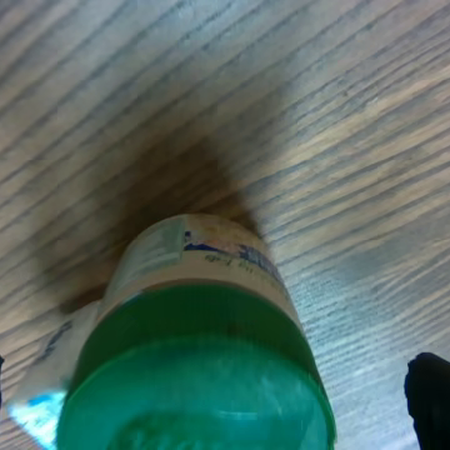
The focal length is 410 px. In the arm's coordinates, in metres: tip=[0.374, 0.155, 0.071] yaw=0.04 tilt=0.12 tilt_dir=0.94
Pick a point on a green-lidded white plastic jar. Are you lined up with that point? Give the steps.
Green-lidded white plastic jar: at (196, 379)
Where the gripper would land: (212, 372)
Gap right in the image ≈ -0.004 m
Gap up in the image ≈ 0.004 m
Image right, in the arm's axes = (cos(yaw), sin(yaw)) = (cos(0.04), sin(0.04)) = (0.999, 0.040)
Image up, in the arm's axes = (-sin(yaw), cos(yaw)) = (-0.040, 0.999)
Move = gap right × image right + gap up × image up = -0.004 × (0.999, 0.040) + 0.004 × (-0.040, 0.999) = (-0.004, 0.004) m
New position = tip + move = (0.374, 0.155) + (-0.004, 0.004) = (0.370, 0.159) m
Distance to move = √((-0.004)² + 0.004²) = 0.006 m
Lined up (within 0.02 m)? 0.006 < 0.02, so yes
